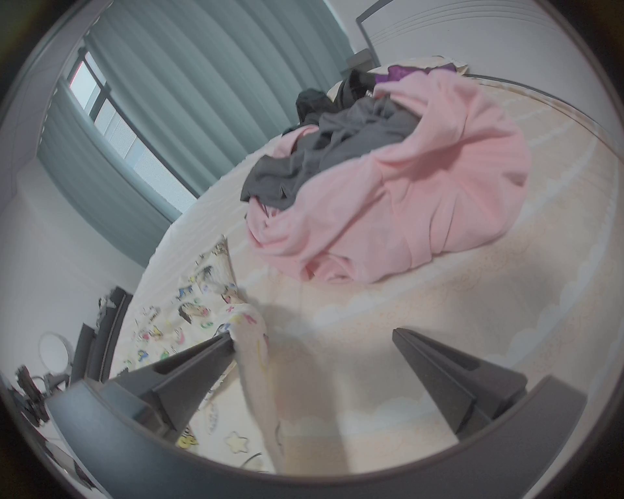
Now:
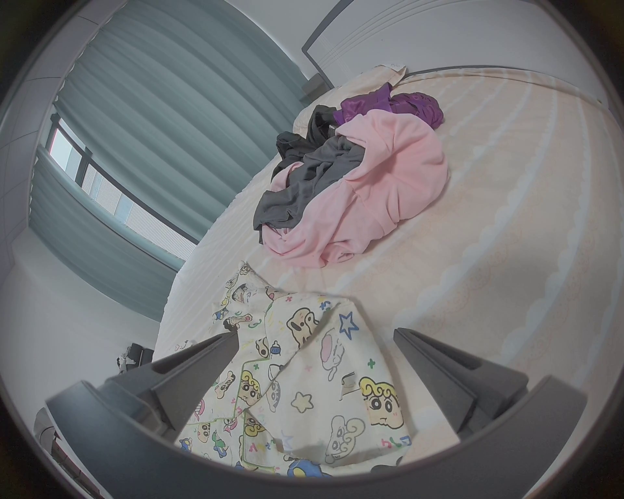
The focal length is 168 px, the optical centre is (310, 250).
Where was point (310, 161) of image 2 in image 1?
[328, 124]
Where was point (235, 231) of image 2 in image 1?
[230, 195]
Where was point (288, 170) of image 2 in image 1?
[298, 134]
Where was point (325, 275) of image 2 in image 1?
[305, 294]
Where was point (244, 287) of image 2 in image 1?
[208, 271]
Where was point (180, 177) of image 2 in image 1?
[194, 127]
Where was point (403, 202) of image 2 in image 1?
[457, 226]
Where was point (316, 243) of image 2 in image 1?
[302, 246]
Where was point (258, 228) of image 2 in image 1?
[247, 200]
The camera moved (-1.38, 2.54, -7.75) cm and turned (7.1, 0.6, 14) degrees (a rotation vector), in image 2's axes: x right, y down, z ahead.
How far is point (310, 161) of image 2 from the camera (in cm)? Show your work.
In image 1: (328, 124)
Lens distortion: too large to triangulate
Estimated depth ≈ 25.2 cm
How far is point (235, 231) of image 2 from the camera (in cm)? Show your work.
In image 1: (230, 195)
Lens distortion: too large to triangulate
Estimated depth ≈ 61.1 cm
